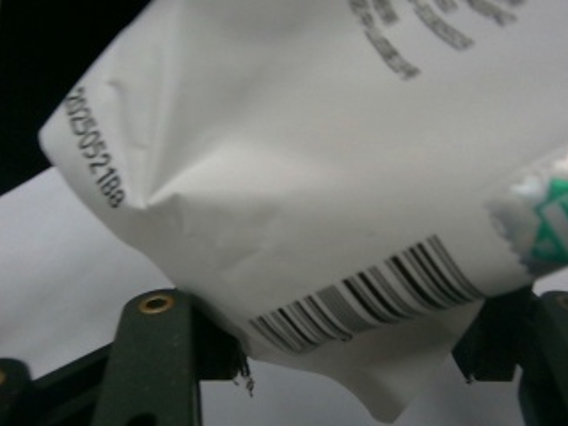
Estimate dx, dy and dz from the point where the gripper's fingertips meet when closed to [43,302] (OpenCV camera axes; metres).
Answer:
(-0.151, 0.042, 0.112)

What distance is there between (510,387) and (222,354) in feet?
0.32

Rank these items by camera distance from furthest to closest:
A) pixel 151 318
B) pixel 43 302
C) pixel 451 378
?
pixel 43 302 > pixel 451 378 > pixel 151 318

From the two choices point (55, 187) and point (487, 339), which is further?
point (55, 187)

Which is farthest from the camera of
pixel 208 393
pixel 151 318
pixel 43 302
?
pixel 43 302

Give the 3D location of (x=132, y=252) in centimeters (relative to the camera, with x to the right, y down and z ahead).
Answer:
(-8.9, 2.4, 23.2)

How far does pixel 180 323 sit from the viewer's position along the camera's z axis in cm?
6.9

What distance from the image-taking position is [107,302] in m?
0.21

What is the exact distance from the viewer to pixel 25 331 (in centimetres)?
21.0

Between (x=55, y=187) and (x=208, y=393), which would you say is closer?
(x=208, y=393)

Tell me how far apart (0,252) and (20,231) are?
2.0 centimetres

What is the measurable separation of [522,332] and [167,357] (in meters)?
0.06

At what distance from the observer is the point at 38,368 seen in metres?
0.19

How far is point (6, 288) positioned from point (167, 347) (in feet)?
0.77

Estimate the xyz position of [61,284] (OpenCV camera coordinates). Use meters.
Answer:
(-0.129, 0.042, 0.230)

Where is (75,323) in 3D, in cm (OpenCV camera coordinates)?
(-10.6, 5.7, 20.3)

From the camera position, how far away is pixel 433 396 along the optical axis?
124 mm

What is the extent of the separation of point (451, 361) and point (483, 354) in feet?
0.21

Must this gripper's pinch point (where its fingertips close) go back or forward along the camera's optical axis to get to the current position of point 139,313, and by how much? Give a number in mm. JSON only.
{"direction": "back", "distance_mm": 40}

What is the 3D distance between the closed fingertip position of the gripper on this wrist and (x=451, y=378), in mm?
64

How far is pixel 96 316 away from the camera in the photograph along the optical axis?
20.1 centimetres

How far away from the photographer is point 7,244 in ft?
0.93

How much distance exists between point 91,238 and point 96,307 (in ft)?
0.21

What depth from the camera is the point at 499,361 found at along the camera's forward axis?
7.3cm

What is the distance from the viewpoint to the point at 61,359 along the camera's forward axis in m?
0.19

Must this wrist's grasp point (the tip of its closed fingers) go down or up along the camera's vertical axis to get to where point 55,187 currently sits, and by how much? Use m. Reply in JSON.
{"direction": "up", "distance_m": 0.030}

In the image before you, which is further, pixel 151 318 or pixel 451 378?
pixel 451 378
